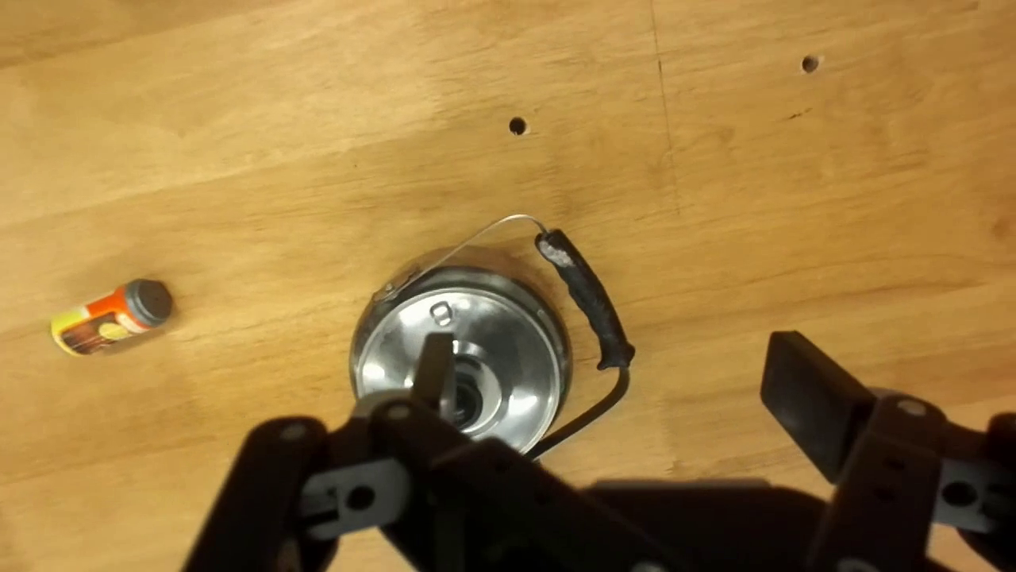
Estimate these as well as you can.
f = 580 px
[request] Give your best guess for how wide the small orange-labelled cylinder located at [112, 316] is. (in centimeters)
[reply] Best guess: 2.5 centimeters.
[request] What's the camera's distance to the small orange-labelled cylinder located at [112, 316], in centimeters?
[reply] The depth is 31.5 centimeters.
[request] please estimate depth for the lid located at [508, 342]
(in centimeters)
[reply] 26.9 centimeters.
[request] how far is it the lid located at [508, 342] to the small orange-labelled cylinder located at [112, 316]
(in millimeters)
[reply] The distance is about 219 millimeters.
